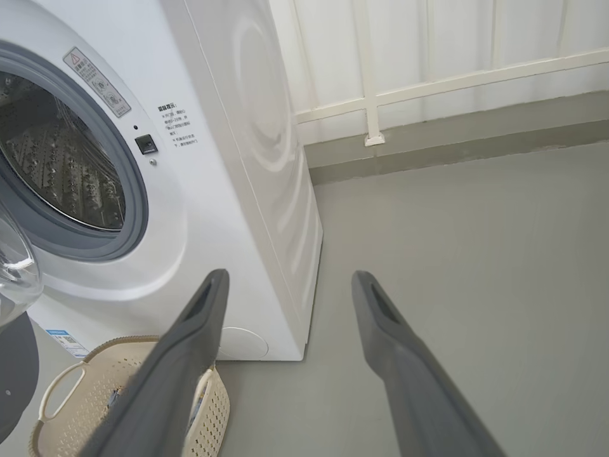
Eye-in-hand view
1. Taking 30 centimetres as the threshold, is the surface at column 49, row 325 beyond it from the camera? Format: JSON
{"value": true}
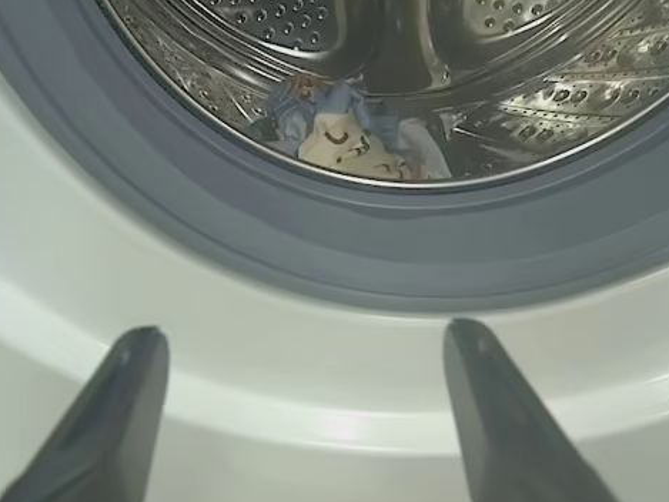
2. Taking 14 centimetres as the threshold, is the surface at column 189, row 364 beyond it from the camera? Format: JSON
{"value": true}
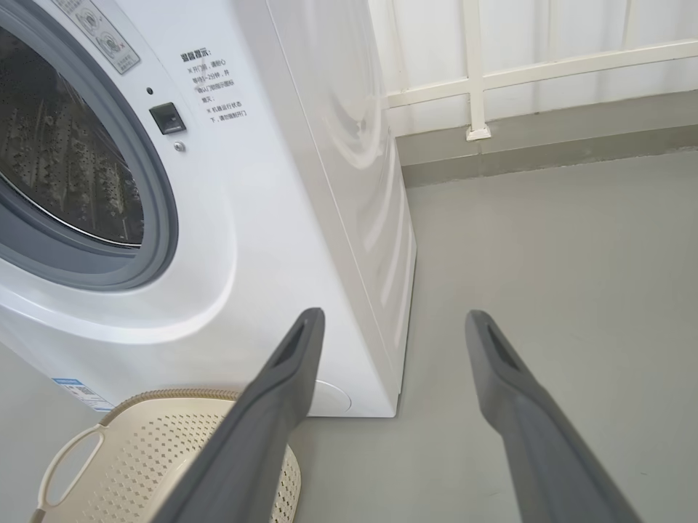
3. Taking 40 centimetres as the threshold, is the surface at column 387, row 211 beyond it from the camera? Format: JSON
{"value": true}
